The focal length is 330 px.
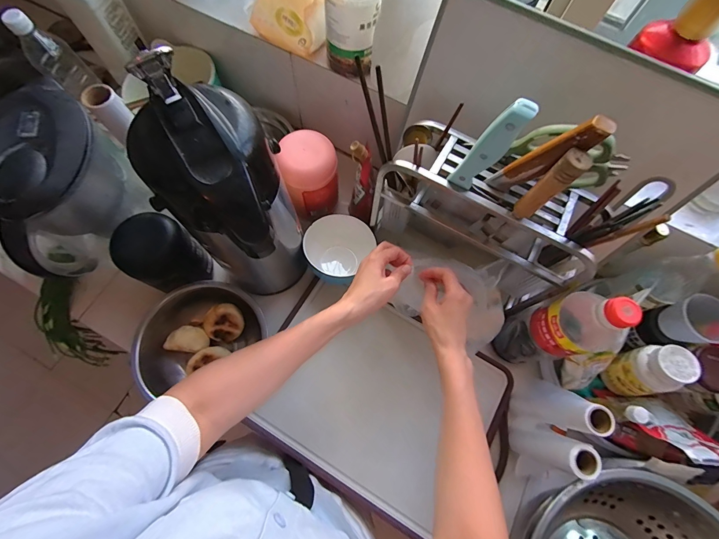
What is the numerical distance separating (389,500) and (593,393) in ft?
1.224

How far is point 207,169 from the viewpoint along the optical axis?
308mm

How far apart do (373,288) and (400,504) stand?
1.071 ft

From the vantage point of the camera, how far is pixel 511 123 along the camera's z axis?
28.9cm

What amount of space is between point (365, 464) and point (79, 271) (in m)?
0.529

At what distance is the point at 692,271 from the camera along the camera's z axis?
0.442 metres

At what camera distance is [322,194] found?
579mm

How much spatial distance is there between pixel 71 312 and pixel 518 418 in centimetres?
79.5

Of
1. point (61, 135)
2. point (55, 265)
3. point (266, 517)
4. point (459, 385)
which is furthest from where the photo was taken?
point (55, 265)

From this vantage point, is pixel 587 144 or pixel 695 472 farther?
pixel 695 472

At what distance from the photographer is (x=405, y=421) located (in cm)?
53.8

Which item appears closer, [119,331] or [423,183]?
[423,183]

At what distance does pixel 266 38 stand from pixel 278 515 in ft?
2.231

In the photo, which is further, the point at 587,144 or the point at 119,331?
the point at 119,331

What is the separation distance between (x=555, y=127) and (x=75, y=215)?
59.0 cm

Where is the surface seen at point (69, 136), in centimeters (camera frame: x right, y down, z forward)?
(-35.7, -16.4, 41.2)

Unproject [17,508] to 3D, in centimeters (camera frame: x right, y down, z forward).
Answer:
(-20.1, 14.1, 19.7)

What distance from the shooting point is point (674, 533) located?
43.6 cm

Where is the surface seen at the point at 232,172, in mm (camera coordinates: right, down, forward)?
(-117, -89, 309)

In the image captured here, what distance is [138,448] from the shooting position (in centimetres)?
25.8

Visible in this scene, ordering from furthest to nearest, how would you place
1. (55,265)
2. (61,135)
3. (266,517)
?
1. (55,265)
2. (61,135)
3. (266,517)

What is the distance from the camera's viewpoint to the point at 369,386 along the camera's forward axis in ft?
1.861

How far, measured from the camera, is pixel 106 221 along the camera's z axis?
497 millimetres
